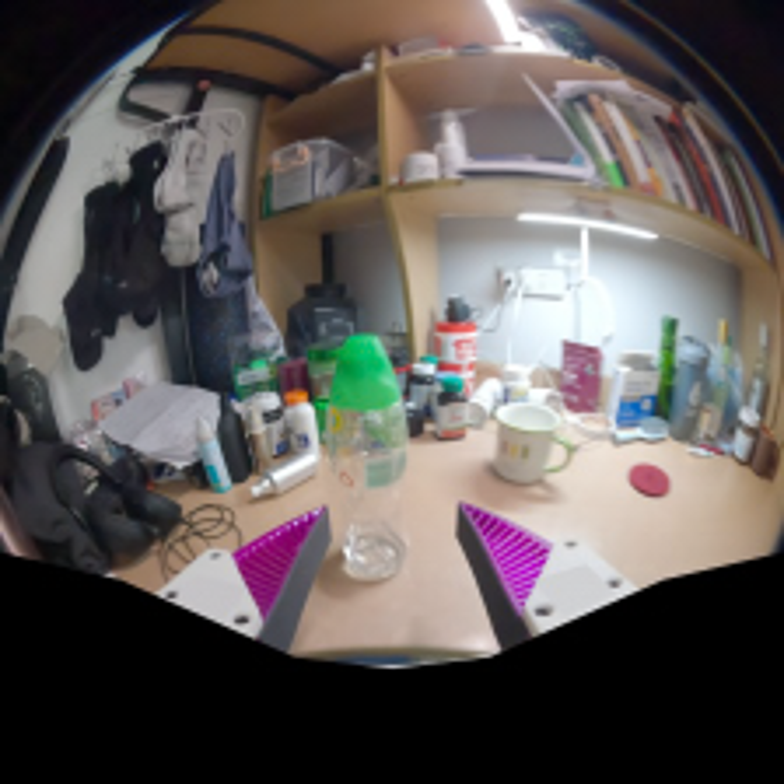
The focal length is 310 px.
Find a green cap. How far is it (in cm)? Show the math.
Pixel: (365, 376)
Endpoints: (365, 334), (365, 407)
Size in pixels = 407 - 334 = 73 px
Physical size ≈ 5.4 cm
Distance = focal length · physical size / size in pixels = 310 · 5.4 / 73 = 22.9 cm
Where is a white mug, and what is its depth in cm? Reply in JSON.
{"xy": [530, 442], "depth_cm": 37.5}
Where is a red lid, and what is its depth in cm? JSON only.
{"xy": [645, 481], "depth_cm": 34.0}
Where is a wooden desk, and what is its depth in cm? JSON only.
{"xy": [596, 512], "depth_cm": 31.3}
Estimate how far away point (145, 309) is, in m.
0.43
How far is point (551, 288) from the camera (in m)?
0.71
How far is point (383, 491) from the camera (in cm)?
23.3
